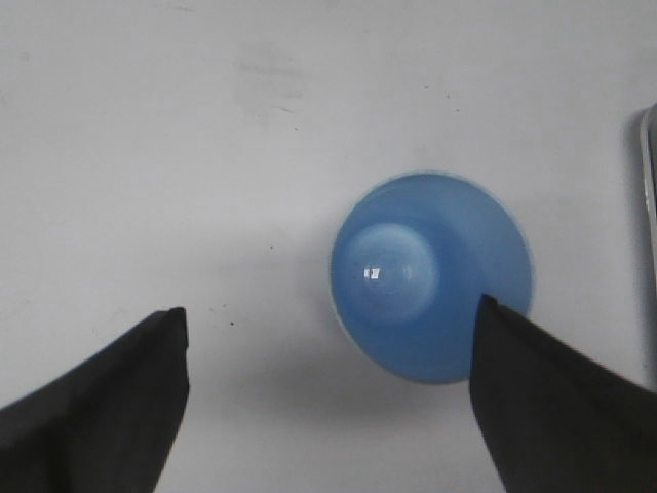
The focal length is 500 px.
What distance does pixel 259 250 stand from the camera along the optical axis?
0.839 ft

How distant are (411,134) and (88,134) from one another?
166 mm

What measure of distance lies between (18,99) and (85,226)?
7.3cm

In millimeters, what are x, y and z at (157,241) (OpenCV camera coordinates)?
(-86, 9, 252)

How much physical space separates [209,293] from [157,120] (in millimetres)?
92

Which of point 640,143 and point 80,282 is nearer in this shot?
point 80,282

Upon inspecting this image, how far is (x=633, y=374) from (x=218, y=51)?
275 mm

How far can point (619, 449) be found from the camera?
70 mm

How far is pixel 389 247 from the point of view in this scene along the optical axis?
259 millimetres

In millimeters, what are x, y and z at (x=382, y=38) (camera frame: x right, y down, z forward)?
(29, -101, 276)

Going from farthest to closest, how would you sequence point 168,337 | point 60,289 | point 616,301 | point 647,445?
point 616,301
point 60,289
point 168,337
point 647,445

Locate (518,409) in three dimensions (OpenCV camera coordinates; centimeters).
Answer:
(3.7, 3.6, 9.9)

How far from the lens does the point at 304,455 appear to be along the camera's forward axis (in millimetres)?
245

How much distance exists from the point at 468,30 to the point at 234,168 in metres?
0.150

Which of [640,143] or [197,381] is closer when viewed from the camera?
[197,381]

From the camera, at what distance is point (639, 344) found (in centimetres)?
26.6

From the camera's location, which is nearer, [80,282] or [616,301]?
[80,282]

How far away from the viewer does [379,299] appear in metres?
0.255

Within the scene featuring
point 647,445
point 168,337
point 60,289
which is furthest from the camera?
point 60,289

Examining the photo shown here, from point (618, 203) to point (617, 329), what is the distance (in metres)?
0.067

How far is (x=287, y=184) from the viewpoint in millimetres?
261

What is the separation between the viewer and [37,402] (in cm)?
7.6

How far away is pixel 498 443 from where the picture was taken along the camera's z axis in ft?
0.350
